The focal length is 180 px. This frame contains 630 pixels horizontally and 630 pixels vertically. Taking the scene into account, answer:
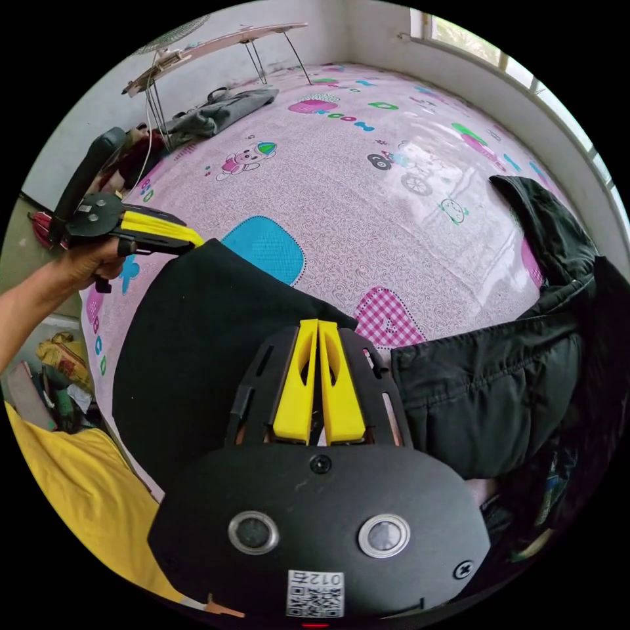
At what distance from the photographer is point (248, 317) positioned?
14.8cm

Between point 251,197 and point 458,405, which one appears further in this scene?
point 251,197

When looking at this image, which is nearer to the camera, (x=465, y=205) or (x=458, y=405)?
(x=458, y=405)

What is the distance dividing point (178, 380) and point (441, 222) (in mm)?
341

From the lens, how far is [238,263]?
5.85 inches

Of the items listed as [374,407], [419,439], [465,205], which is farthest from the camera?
[465,205]

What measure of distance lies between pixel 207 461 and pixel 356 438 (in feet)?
0.165

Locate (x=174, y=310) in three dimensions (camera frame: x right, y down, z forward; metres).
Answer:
(-0.136, -0.010, 0.145)

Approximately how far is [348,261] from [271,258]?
0.082 m

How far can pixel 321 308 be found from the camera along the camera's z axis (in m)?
0.151

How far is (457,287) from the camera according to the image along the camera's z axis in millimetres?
166

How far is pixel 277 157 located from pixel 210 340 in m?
0.283

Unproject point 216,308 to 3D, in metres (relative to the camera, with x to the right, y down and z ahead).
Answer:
(-0.088, -0.011, 0.146)

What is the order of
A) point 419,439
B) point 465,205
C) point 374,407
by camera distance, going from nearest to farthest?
1. point 374,407
2. point 419,439
3. point 465,205

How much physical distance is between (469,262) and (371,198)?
14.4cm

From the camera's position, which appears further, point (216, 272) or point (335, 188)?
point (335, 188)

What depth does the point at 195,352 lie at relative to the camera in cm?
14.5

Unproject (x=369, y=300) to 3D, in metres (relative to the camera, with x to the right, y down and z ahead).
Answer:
(0.051, -0.020, 0.172)

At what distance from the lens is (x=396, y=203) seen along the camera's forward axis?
189mm

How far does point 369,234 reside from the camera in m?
0.184

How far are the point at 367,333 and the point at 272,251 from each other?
0.432 feet

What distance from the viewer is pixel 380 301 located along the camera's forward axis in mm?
171

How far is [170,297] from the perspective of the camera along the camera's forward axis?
145 mm
